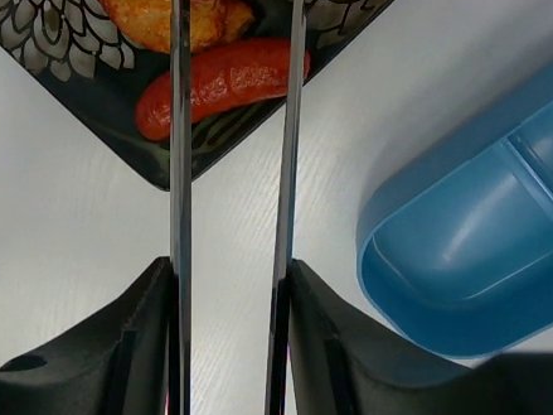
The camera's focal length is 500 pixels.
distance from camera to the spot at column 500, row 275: 11.5 in
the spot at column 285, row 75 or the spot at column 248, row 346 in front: The spot at column 285, row 75
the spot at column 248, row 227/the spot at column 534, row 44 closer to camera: The spot at column 534, row 44
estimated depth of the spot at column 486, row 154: 10.3 in
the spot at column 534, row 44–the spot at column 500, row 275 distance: 5.0 in
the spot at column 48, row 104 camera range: 10.8 in
